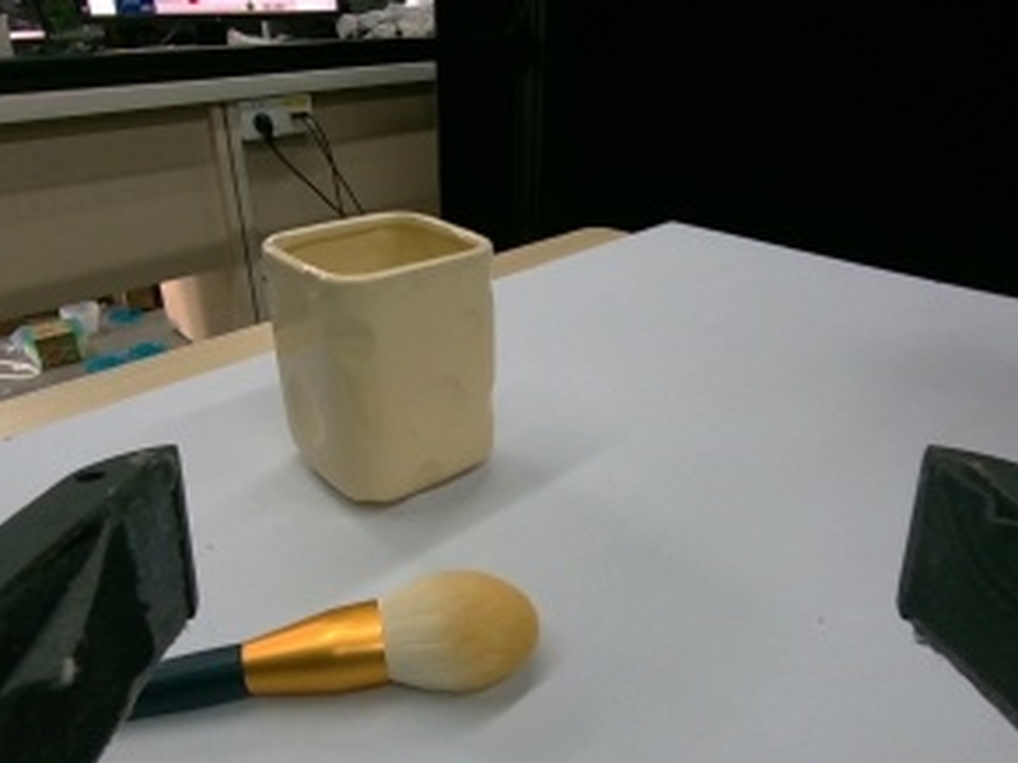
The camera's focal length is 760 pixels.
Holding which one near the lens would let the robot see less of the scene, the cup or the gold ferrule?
The cup.
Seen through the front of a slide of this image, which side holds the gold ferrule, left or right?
Left.
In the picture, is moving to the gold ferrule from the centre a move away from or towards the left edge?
Towards.
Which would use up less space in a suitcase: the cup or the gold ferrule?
The gold ferrule.
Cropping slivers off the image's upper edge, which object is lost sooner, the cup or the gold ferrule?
The cup.
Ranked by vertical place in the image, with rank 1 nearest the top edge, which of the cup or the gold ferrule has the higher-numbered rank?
The gold ferrule.
